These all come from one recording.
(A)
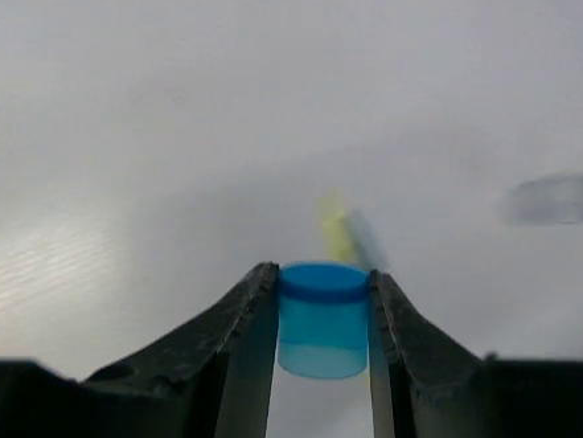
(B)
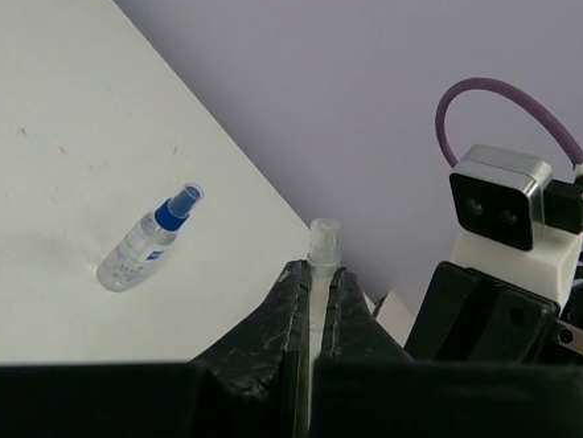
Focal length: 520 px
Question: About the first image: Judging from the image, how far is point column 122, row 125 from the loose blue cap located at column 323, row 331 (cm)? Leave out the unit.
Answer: 23.3

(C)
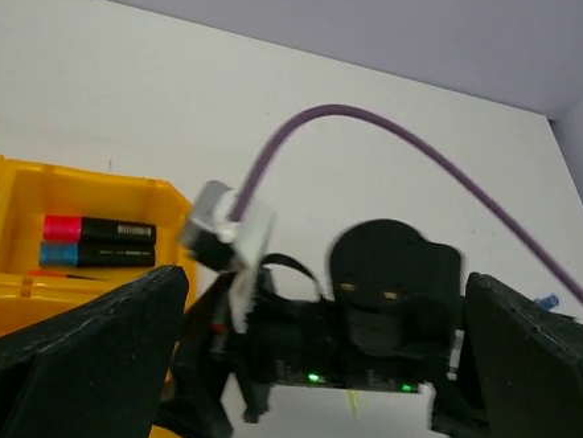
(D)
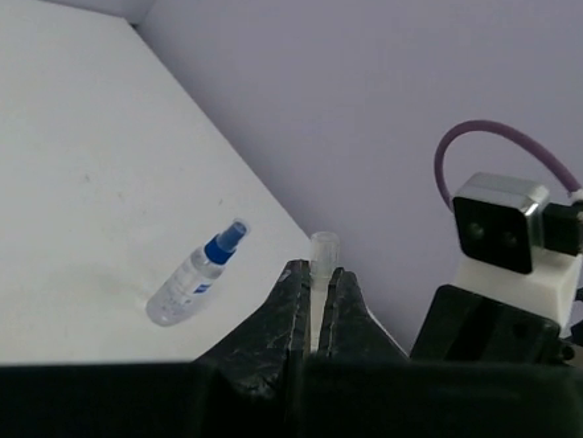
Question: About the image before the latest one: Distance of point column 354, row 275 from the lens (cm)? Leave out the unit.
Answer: 25.9

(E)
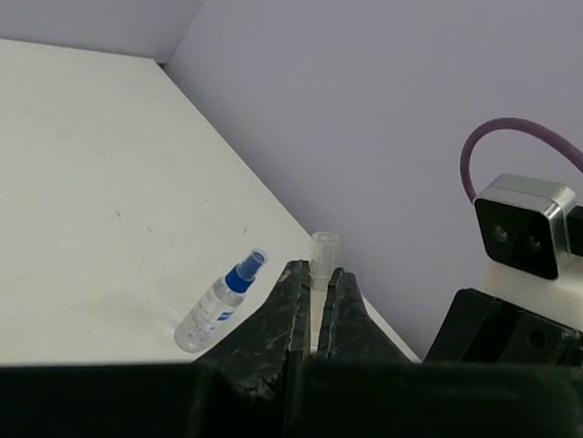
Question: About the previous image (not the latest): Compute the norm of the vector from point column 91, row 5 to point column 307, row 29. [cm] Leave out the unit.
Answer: 32.1

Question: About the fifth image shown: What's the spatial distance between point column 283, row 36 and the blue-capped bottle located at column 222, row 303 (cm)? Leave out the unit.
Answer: 50.0

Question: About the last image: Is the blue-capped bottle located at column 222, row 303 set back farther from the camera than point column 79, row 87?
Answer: no

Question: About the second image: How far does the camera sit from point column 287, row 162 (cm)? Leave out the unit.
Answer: 78.3

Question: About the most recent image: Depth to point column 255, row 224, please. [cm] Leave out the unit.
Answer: 74.1

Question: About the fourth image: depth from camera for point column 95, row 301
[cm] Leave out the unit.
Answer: 45.8

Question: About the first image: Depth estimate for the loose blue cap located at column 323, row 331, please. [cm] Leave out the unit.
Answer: 14.1

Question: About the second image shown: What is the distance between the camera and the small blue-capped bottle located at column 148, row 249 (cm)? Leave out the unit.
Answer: 43.6

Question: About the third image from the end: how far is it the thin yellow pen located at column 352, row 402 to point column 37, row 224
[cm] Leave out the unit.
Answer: 37.0

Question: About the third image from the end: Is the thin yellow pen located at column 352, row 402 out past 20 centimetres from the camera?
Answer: yes

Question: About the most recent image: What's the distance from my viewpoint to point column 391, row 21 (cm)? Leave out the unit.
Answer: 72.7

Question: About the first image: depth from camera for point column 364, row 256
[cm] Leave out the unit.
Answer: 36.5

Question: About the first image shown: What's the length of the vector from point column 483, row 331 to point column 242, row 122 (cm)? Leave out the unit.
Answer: 23.8

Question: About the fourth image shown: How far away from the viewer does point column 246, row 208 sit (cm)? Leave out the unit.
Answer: 72.0

